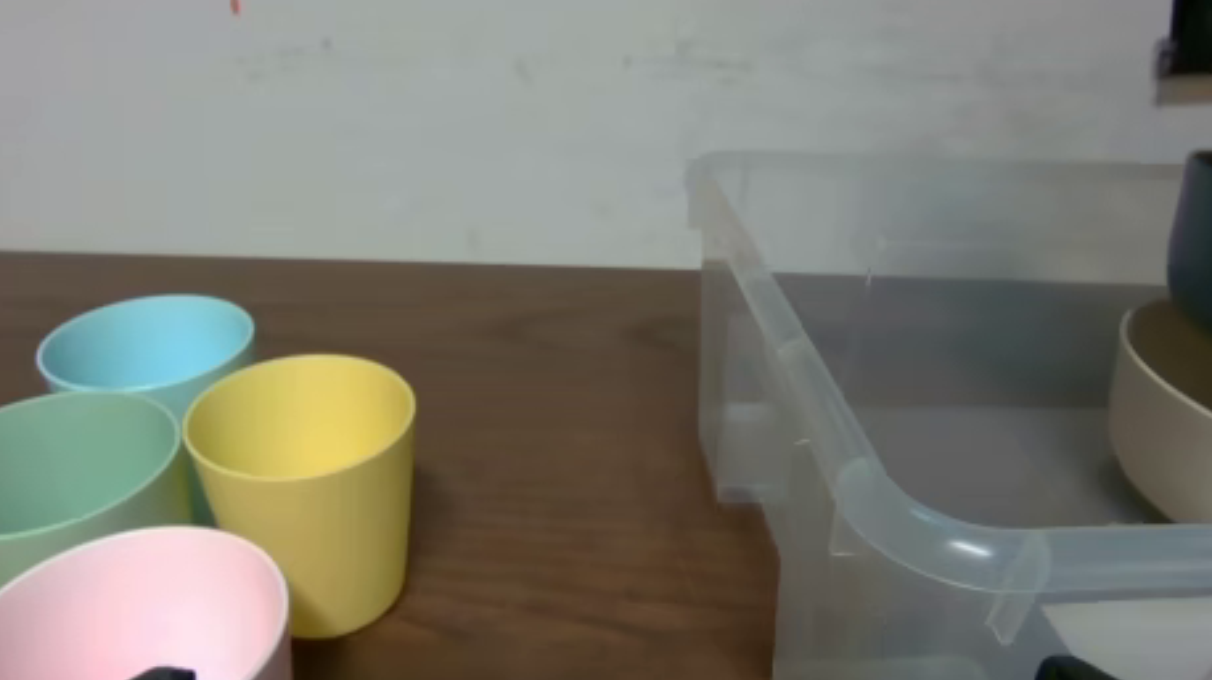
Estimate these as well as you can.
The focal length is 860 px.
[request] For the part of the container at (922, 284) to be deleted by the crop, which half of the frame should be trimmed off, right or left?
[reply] right
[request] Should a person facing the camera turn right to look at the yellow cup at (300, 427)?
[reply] yes
